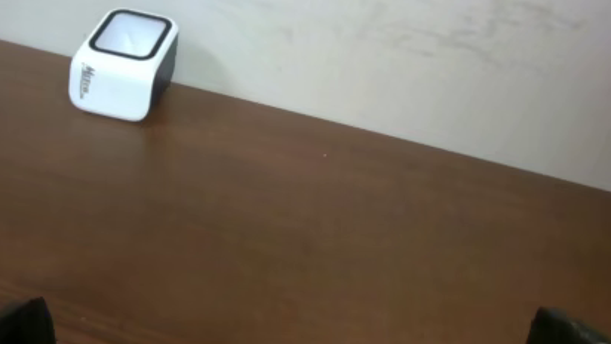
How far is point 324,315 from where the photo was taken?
0.339 meters

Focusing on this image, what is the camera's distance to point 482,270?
42.6 centimetres

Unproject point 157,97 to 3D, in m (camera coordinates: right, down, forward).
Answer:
(-0.174, -0.088, 0.555)

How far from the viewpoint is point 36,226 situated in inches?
13.63

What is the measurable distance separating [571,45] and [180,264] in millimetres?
491

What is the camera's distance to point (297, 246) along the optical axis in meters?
0.395

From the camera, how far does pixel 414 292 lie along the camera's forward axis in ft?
1.247

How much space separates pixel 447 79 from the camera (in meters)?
0.591

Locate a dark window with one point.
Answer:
(123, 46)

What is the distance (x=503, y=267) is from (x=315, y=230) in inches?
6.72

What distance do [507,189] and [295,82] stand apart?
286mm

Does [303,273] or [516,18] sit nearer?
[303,273]

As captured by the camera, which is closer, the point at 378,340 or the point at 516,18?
the point at 378,340

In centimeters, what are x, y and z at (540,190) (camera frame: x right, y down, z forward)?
(28.1, 2.2, 59.3)

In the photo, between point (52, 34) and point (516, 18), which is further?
point (52, 34)

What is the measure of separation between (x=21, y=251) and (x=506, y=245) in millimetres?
415

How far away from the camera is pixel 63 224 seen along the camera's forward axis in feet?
1.163

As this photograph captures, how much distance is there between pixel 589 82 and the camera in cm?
57.4
